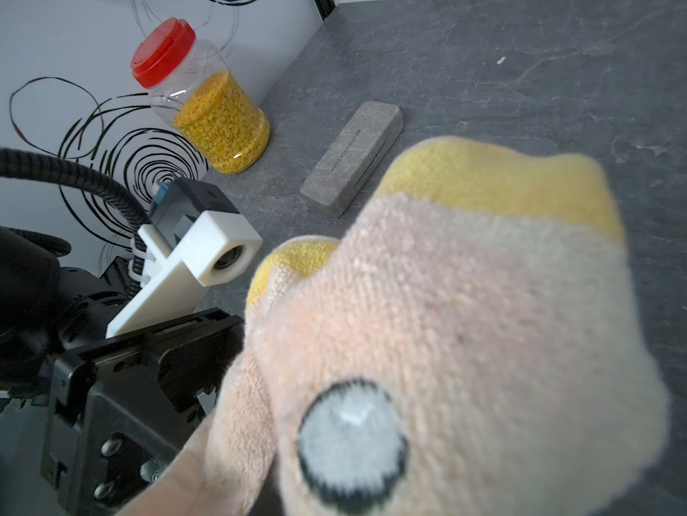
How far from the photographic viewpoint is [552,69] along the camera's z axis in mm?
354

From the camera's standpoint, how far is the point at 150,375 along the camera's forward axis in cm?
13.0

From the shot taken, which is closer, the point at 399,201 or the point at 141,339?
the point at 399,201

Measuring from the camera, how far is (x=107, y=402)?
11.2 cm

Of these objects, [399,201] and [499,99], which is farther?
[499,99]

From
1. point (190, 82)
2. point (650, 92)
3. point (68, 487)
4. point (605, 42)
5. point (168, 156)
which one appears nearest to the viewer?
point (68, 487)

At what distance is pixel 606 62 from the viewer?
330mm

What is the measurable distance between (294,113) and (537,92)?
38.2cm

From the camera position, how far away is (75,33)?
0.430 m

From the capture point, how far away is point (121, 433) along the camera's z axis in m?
0.117

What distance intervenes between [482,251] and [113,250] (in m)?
0.744

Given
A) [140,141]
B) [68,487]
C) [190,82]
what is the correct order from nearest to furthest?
[68,487] < [190,82] < [140,141]

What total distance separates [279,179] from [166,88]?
0.651 feet

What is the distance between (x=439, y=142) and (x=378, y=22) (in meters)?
0.629

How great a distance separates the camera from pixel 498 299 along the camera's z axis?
5.4 cm

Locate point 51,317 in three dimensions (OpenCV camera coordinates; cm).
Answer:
(-18.1, 3.4, 16.7)

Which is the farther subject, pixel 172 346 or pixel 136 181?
pixel 136 181

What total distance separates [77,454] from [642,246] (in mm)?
391

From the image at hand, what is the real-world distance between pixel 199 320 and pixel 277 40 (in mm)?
692

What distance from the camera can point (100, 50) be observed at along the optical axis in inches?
17.97

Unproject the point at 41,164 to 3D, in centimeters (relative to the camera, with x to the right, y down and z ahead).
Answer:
(-12.2, -3.5, 10.8)

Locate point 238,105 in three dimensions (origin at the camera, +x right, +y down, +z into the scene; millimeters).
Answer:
(-177, -237, 469)

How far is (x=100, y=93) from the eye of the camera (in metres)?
0.478
